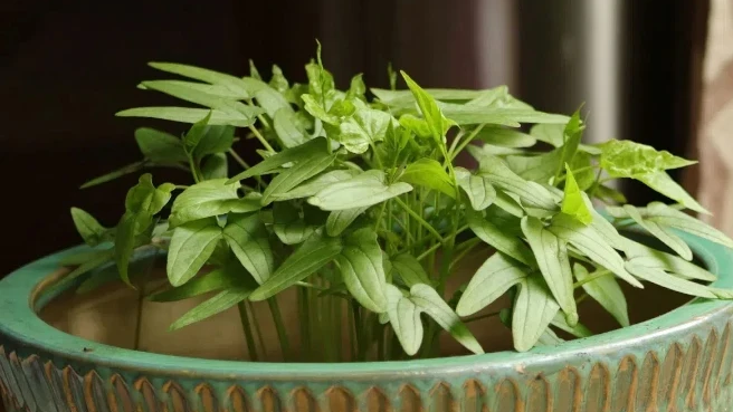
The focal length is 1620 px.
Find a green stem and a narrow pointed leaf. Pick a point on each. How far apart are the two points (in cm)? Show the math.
Green stem: at (141, 300), depth ≈ 69.0 cm
Narrow pointed leaf: at (190, 115), depth ≈ 63.7 cm
Difference across the image ≈ 8.2 cm
Depth difference = 69.0 - 63.7 = 5.3 cm
Total distance = sqrt(difference across the image^2 + depth difference^2) = sqrt(8.2^2 + 5.3^2) = 9.8 cm
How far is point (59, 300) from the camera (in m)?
0.684
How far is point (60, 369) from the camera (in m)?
0.574
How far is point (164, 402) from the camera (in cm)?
56.0
